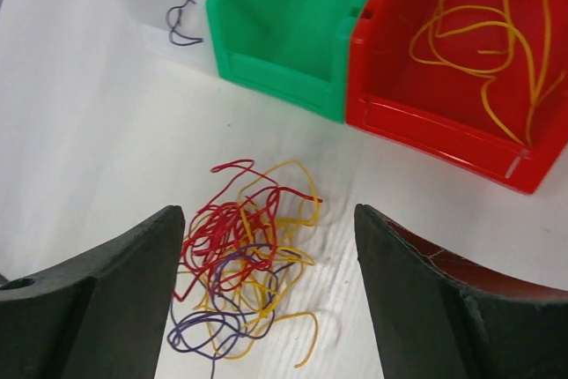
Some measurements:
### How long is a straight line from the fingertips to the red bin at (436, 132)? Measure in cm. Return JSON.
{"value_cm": 13.2}

